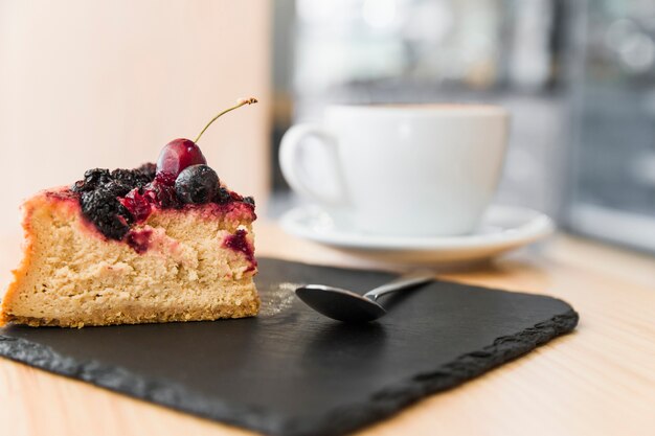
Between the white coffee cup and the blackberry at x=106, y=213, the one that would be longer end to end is the white coffee cup.
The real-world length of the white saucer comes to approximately 137 millimetres.
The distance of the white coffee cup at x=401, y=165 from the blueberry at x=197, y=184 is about 167 millimetres.
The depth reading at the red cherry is 510 millimetres.
